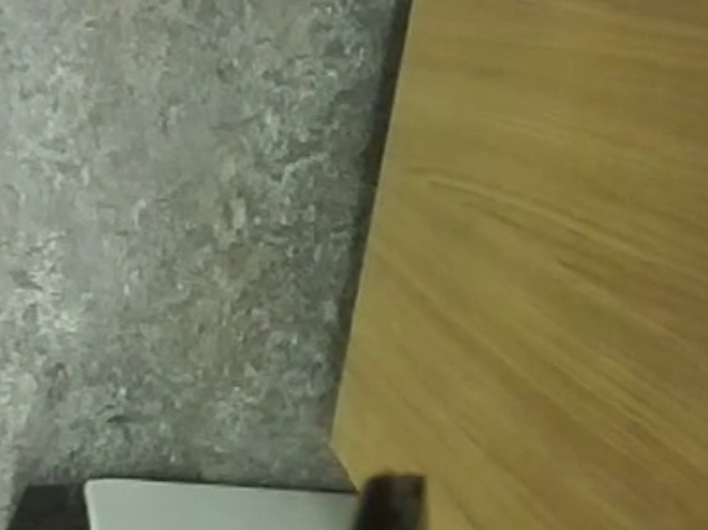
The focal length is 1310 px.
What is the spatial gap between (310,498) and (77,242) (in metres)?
0.238

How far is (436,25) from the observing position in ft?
2.425

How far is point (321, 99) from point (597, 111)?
16.58 inches

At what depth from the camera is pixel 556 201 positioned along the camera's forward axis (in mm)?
533

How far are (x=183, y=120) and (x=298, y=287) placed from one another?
0.452 ft

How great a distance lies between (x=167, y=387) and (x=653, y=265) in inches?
21.46

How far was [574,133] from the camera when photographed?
1.720ft

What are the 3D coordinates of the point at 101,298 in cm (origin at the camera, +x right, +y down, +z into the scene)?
(-16.6, 2.3, 90.8)

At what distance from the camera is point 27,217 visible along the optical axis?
886 millimetres

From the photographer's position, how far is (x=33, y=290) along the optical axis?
2.943 feet

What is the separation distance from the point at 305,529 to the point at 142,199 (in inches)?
9.65

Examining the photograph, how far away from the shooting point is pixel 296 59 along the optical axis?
35.26 inches

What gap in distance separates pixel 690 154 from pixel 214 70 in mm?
510

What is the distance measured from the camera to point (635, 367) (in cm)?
44.6

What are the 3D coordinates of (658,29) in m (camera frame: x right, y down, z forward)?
(0.109, -0.084, 0.464)

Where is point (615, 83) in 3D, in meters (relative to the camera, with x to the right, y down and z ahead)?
(0.099, -0.069, 0.492)

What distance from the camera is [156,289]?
2.999 feet

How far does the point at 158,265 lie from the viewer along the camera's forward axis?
91.1 cm
